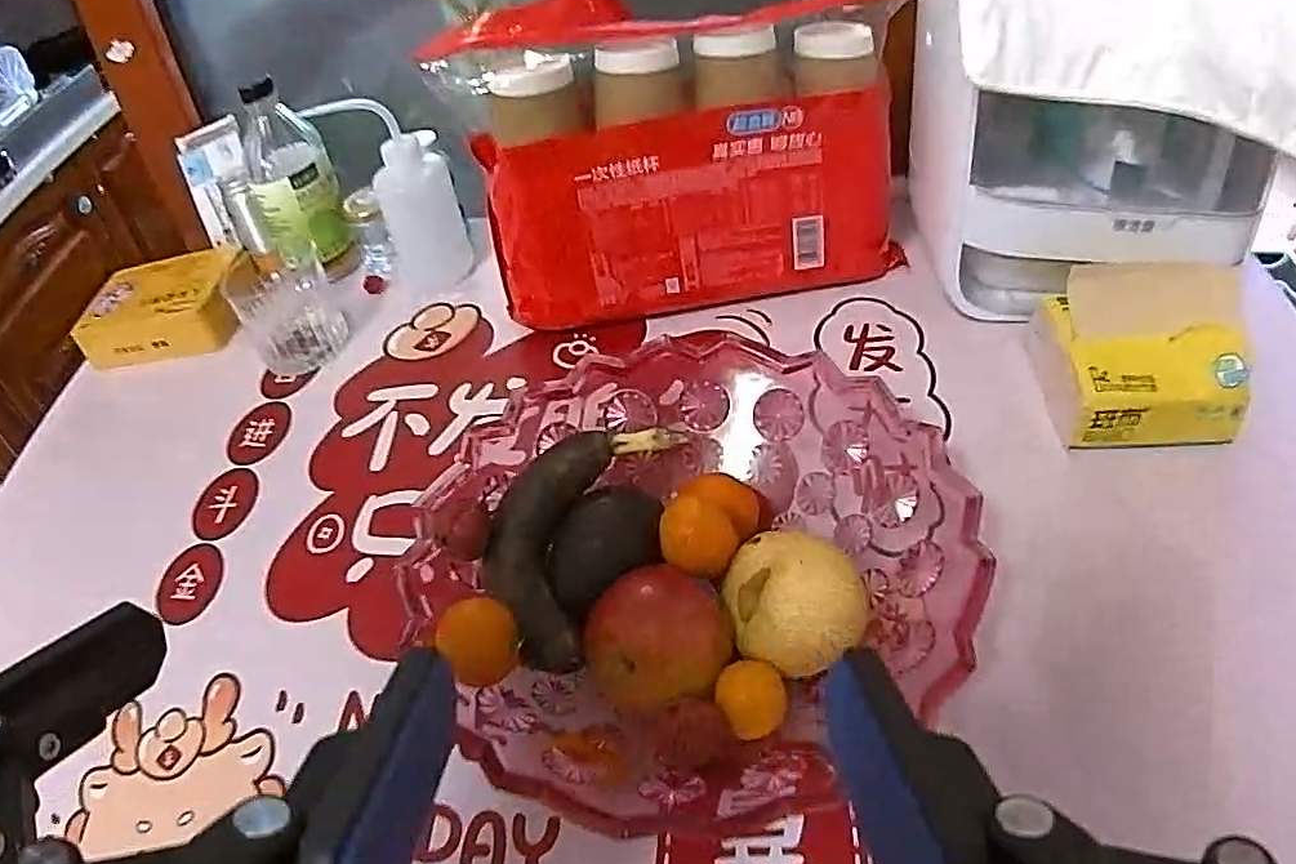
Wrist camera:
### which direction in depth does the avocado travel to get to the yellow box located at (160, 311): farther from the camera or closer to it?
farther

### Which way does the yellow box located at (160, 311) need to move relative to the camera to reach the yellow tissue pack, farther or closer?
closer

### would the cloth located at (1114, 85) travel farther from the camera or closer to it on its way to the yellow box located at (160, 311)?
farther

### I need the cloth located at (1114, 85) at the dark banana. Do I move it left or right in the picture?
left

### The cloth located at (1114, 85) is the target. Which way does the yellow box located at (160, 311) have to move in the image to reach it, right or left?
right

### Which direction, right or left, gets the yellow pear over to the yellow box located at (160, 311)?
left

